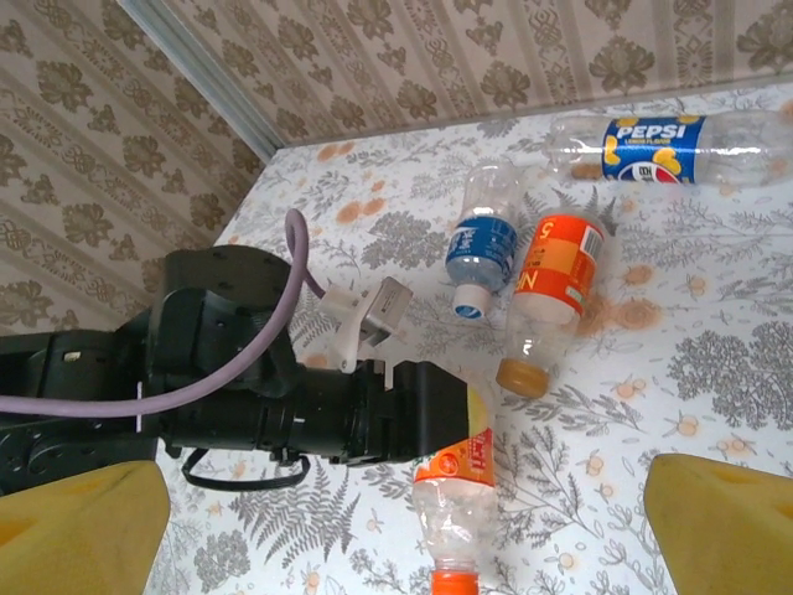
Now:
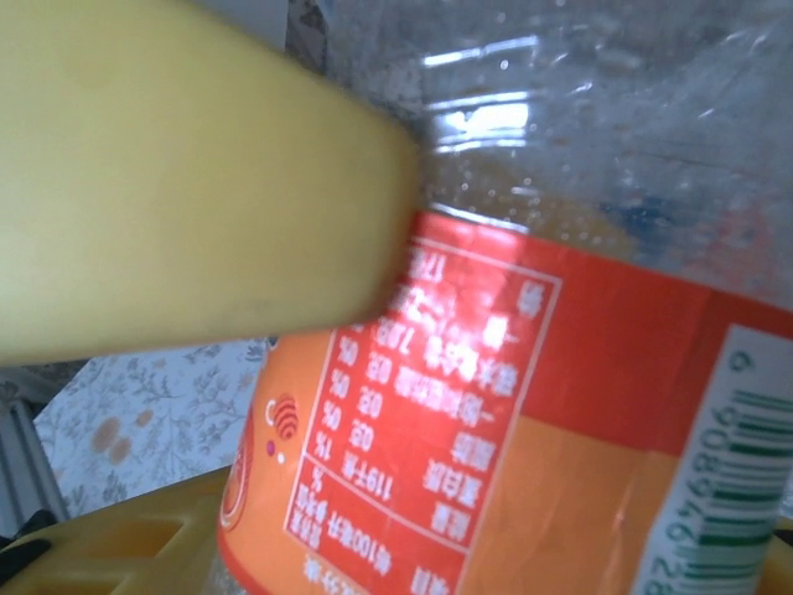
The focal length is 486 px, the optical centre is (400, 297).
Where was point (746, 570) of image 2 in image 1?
on the gripper
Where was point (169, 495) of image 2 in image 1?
on the gripper
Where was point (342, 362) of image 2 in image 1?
moved
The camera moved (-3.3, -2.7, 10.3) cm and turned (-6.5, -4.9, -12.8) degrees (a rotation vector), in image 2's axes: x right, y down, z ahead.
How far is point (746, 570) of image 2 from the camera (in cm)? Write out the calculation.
Same point in image 1: it moves with the camera, so can't triangulate
Depth ≈ 5.2 cm
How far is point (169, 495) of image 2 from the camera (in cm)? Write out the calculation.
Same point in image 1: it moves with the camera, so can't triangulate
Depth ≈ 7.5 cm
